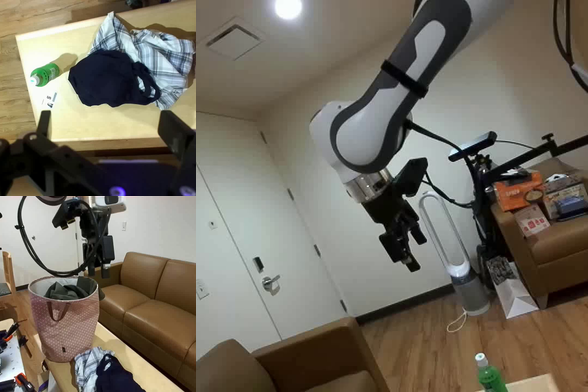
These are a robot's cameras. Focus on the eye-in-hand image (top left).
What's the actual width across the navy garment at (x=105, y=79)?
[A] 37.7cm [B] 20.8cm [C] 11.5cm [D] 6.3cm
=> B
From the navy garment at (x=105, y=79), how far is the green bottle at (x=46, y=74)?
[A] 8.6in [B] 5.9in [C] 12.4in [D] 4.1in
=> A
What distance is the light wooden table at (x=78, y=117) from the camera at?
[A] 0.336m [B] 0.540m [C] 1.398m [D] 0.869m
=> D
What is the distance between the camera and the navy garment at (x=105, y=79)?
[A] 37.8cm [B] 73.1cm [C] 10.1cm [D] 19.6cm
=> B
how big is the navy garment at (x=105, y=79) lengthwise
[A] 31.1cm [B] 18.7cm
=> A
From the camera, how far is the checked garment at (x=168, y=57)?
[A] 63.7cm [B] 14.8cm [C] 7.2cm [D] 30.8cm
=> A
